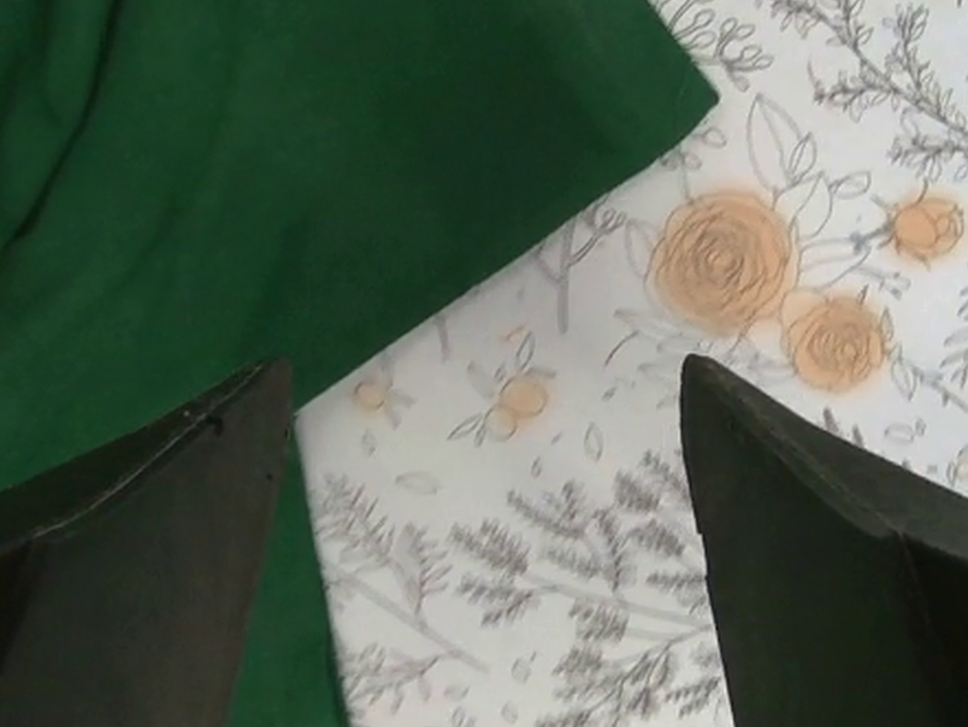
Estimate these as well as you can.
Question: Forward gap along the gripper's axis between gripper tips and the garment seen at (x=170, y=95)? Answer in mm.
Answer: 89mm

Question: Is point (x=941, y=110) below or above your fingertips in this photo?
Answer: above

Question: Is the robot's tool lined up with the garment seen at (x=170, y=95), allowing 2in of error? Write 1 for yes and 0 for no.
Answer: 0

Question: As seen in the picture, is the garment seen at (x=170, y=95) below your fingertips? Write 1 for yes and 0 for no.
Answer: 0

